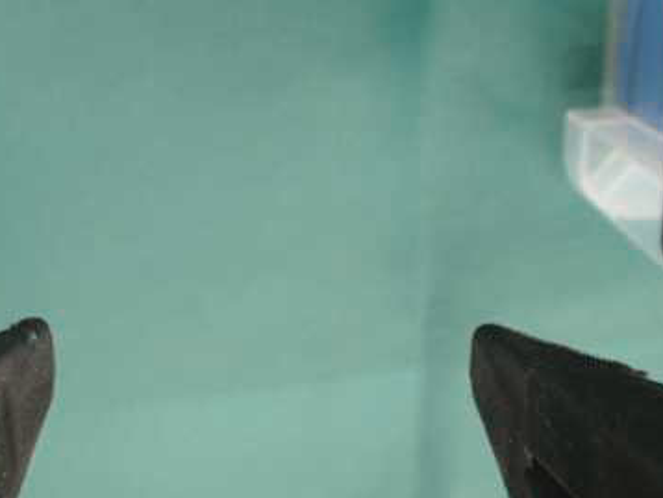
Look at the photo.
* **the surface at column 636, row 47 distance from viewpoint:** 0.391 meters
* **the surface at column 310, row 471 depth from viewpoint:** 0.437 meters
* **viewer distance to the surface at column 499, row 243:** 0.418 meters
* **the surface at column 267, row 408 ↔ the surface at column 202, row 215 distance:** 0.078 meters
* **depth to the surface at column 267, row 408:** 0.422 meters
* **spatial distance the surface at column 636, row 47 to the surface at column 112, row 236:** 0.181 meters
